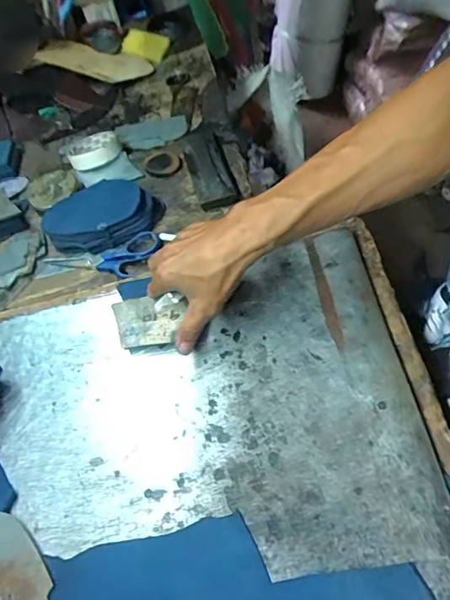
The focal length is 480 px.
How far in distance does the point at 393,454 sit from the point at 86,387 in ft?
1.021

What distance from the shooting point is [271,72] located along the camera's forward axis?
1.048 m

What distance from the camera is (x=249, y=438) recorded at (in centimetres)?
44.7

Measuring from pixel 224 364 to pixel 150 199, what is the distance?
11.16 inches

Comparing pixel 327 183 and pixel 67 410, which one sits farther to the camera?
pixel 67 410

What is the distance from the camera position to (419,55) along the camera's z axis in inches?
65.46

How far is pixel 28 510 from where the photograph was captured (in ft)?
1.485

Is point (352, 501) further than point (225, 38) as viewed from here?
No

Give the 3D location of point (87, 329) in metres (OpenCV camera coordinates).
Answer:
(-0.159, 0.033, 0.551)

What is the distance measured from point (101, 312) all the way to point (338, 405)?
28.6 cm

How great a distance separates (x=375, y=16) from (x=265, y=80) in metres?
1.105

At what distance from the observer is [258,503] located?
1.363ft

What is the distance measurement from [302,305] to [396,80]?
1.523 metres

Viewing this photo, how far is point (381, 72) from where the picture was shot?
171.0 centimetres

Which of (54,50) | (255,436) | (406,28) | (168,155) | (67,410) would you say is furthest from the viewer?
(406,28)

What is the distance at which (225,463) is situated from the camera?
0.438 metres

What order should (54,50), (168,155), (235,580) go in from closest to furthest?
(235,580), (168,155), (54,50)

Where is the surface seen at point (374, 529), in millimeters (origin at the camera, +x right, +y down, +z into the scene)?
(120, 185, 385)

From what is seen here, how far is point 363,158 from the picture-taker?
0.385 metres

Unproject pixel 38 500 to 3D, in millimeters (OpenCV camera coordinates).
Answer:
(-178, 191, 456)

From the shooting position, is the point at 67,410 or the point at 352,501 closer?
the point at 352,501

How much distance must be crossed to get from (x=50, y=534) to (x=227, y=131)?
1.920 ft

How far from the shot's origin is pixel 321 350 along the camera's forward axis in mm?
472
